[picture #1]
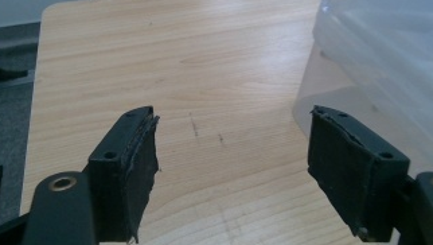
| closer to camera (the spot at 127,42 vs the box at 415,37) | The box at 415,37. |
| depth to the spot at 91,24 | 37.9 centimeters. |
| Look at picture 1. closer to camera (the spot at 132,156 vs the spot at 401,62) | The spot at 132,156. |
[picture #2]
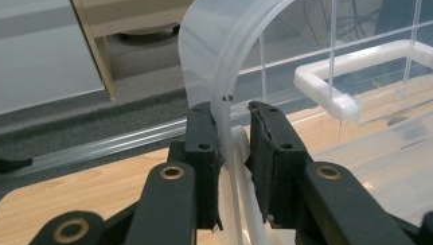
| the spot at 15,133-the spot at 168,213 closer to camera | The spot at 168,213. |
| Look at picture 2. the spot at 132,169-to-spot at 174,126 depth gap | 90.0 centimeters. |
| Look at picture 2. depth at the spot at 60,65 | 122.3 centimeters. |
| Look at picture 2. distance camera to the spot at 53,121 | 133.3 centimeters. |
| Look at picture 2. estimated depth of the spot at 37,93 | 126.7 centimeters. |
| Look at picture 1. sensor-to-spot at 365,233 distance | 7.9 centimeters. |
